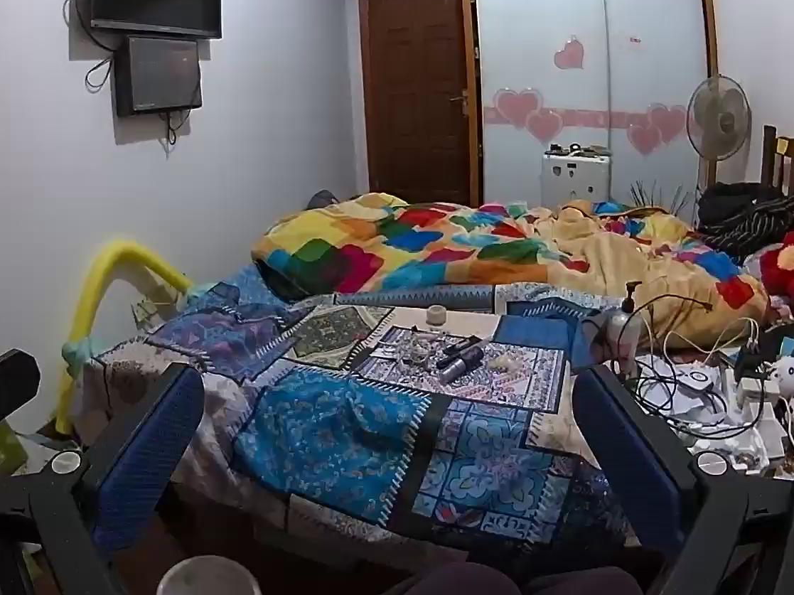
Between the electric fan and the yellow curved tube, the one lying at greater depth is the electric fan.
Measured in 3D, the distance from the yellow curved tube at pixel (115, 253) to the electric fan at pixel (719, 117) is 2521 mm.
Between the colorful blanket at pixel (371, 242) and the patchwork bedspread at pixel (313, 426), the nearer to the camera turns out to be the patchwork bedspread.
